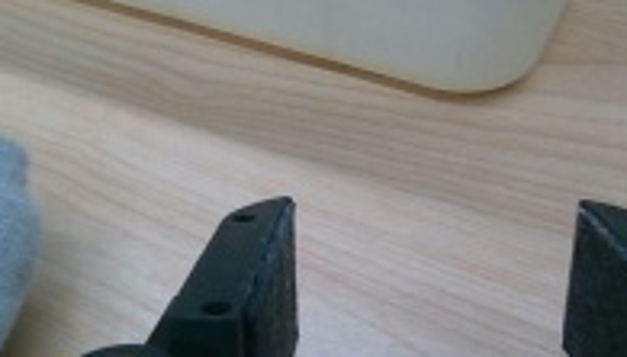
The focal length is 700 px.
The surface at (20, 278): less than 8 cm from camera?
No
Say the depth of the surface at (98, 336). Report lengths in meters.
0.147
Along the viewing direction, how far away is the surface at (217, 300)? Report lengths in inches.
3.0
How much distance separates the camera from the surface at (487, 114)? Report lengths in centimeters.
19.7
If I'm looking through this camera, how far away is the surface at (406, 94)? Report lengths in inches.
8.1
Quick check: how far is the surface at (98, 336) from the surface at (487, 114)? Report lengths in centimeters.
11.8
